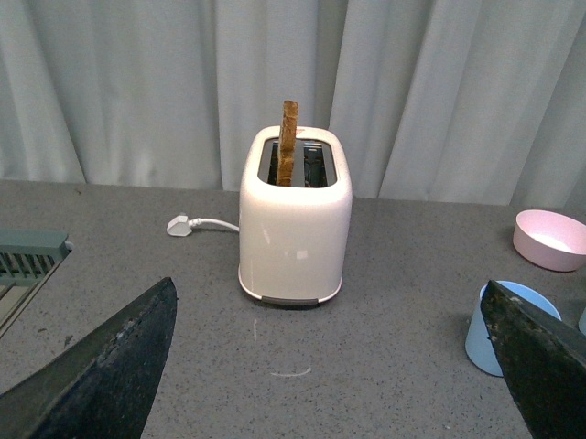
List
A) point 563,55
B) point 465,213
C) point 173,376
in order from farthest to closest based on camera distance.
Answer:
1. point 465,213
2. point 563,55
3. point 173,376

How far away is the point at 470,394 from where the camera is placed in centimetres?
37.6

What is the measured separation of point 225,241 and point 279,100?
24.8cm

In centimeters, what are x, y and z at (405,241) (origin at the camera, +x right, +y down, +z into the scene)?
(18.5, 2.8, 60.1)

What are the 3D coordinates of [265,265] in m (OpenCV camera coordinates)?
(-0.032, 0.047, 0.420)

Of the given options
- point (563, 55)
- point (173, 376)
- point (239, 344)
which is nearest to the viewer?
point (173, 376)

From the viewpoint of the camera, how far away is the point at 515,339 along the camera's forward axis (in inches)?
3.33

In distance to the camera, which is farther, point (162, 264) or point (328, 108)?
point (328, 108)

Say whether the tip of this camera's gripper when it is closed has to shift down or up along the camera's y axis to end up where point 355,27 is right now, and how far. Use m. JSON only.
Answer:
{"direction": "up", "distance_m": 0.306}

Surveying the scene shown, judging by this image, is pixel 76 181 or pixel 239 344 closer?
pixel 239 344

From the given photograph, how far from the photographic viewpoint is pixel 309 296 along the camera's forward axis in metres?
0.445

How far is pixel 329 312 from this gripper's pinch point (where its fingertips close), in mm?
373

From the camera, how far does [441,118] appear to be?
0.607 meters

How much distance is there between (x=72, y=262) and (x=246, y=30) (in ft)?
1.389

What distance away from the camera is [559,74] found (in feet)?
1.908

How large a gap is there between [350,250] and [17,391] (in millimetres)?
531

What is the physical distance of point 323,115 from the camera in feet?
2.070

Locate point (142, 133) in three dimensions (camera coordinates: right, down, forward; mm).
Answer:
(-269, -164, 652)

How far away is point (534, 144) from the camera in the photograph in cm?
66.0

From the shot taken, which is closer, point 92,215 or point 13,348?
point 13,348

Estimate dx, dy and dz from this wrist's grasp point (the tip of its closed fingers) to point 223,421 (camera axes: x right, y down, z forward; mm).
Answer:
(-74, 165, 237)

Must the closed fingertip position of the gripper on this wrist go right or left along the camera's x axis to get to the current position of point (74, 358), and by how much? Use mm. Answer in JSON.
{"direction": "left", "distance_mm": 51}

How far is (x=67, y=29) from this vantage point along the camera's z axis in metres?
0.558

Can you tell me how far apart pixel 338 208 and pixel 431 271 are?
9.28 inches

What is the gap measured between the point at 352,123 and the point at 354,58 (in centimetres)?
10.6

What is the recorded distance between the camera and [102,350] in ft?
0.229
